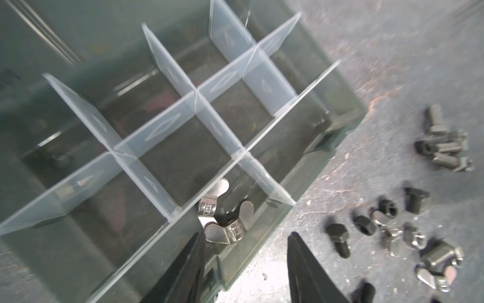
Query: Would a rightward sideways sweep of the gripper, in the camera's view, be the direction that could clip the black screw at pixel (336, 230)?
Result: yes
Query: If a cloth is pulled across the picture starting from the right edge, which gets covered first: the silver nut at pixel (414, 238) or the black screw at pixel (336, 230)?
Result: the silver nut
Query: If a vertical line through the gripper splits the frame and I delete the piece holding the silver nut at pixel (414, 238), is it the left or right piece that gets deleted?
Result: right
